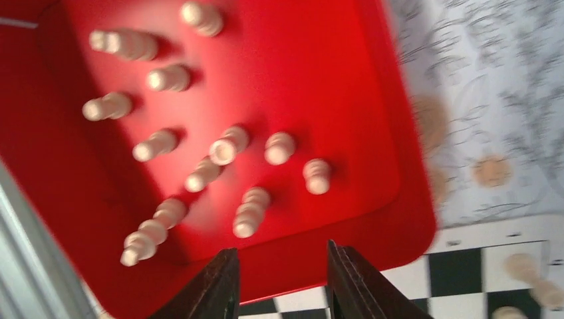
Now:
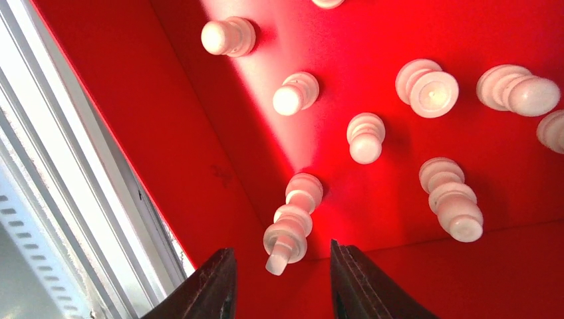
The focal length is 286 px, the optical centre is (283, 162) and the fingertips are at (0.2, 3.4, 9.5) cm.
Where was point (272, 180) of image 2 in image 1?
[148, 203]
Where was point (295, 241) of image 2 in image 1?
[145, 243]
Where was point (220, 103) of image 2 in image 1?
[108, 148]
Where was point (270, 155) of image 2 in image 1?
[147, 185]
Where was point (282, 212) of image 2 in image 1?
[145, 224]
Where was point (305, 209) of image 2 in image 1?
[164, 221]
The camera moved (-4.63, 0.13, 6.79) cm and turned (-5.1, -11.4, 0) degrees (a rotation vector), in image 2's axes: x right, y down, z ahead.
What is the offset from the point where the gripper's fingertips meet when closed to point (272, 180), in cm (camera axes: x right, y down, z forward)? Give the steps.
In image 1: (148, 203)
Lens distortion: small
Corrected for the turn = (148, 203) rotated by (5.1, 11.4, 0) degrees = (213, 175)
Shift in x = 213 - 272 = -59 px
Pixels from centre = 213 - 283 = -70 px
Depth = (focal length · move right - pixels from centre · move ahead) / shift = (286 · (-4.63) - (-70) · 6.79) / (-59) = (-1324.18 - (-475.3)) / (-59) = -848.88 / (-59) = 14.4 cm
Right of the camera = (x - centre x) · depth / focal length = (272 - 283) · 14.4 / 286 = -0.6 cm
Down from the camera = (y - centre y) · depth / focal length = (180 - 162) · 14.4 / 286 = 0.9 cm
From the fingertips = (right, down, depth) - fingertips = (-0.6, 0.9, 14.4) - (0.2, 3.4, 9.5) = (-0.8, -2.5, 4.9) cm
Between the fingers? no
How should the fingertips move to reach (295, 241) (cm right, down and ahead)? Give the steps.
In image 1: (145, 243)
Lens distortion: small
Corrected for the turn = (145, 243) rotated by (5.1, 11.4, 0) degrees = (212, 211)
Shift in x = 212 - 295 = -83 px
Pixels from centre = 212 - 283 = -71 px
Depth = (focal length · move right - pixels from centre · move ahead) / shift = (286 · (-4.63) - (-71) · 6.79) / (-83) = (-1324.18 - (-482.09)) / (-83) = -842.09 / (-83) = 10.1 cm
Right of the camera = (x - centre x) · depth / focal length = (295 - 283) · 10.1 / 286 = 0.4 cm
Down from the camera = (y - centre y) · depth / focal length = (241 - 162) · 10.1 / 286 = 2.8 cm
From the fingertips = (right, down, depth) - fingertips = (0.4, 2.8, 10.1) - (0.2, 3.4, 9.5) = (0.2, -0.6, 0.6) cm
Between the fingers? maybe
